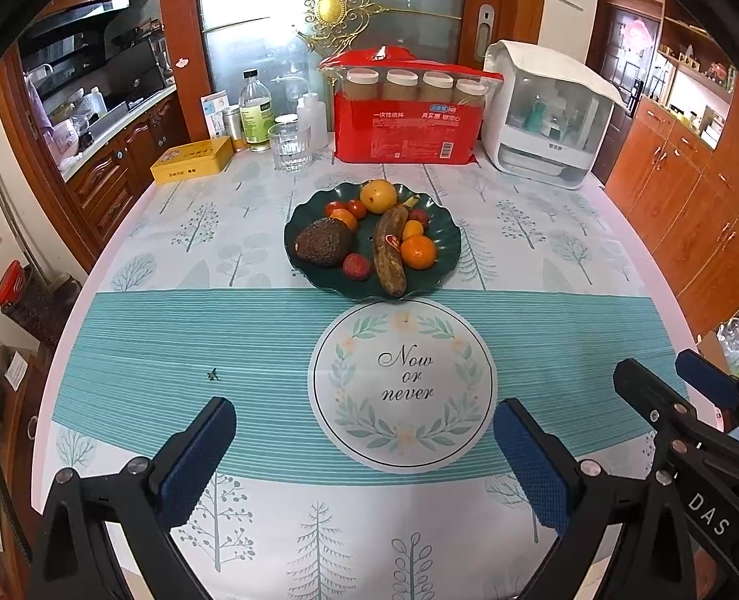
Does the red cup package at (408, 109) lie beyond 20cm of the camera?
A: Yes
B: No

A

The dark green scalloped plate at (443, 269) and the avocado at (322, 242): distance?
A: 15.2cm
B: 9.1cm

A

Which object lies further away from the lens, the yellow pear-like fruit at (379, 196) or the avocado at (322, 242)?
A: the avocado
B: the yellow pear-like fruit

B

